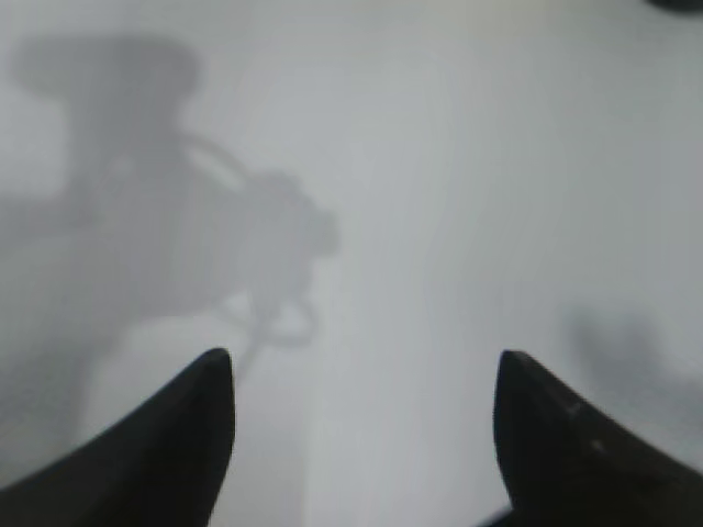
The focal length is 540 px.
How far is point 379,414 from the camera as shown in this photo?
261 millimetres

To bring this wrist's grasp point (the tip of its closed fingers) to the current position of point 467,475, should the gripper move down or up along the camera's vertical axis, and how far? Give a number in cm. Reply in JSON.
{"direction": "down", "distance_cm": 7.7}

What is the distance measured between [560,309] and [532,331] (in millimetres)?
20

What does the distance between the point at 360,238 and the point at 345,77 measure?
0.279 feet

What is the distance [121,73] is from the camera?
0.861ft

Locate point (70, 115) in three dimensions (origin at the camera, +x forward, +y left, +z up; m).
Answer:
(0.256, 0.132, 0.061)

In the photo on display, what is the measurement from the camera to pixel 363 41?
28.6 cm

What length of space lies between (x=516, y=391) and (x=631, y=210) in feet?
0.764

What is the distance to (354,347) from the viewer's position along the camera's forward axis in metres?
0.263

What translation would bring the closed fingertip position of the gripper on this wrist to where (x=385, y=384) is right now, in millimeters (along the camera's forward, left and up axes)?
(143, -14, -32)

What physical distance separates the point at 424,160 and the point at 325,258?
0.074 m

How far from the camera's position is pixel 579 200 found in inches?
11.57

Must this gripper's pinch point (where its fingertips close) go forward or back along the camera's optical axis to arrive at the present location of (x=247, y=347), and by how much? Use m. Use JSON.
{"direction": "forward", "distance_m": 0.135}

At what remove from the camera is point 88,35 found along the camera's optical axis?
26.2cm

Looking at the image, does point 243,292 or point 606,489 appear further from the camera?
point 243,292

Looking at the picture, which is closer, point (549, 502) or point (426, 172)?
point (549, 502)

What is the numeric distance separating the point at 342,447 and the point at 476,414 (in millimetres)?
68

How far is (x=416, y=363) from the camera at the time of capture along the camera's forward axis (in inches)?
10.51

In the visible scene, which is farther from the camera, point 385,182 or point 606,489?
point 385,182

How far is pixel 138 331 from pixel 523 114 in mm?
225

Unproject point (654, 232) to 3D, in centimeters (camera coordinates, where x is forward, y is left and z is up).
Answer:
(29.9, -16.6, 0.7)

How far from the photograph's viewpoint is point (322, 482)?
0.252m

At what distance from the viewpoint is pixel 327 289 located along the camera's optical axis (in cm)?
26.5

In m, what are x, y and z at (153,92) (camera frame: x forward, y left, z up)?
(0.264, 0.096, 0.074)

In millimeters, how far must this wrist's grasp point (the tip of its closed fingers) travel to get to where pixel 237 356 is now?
146
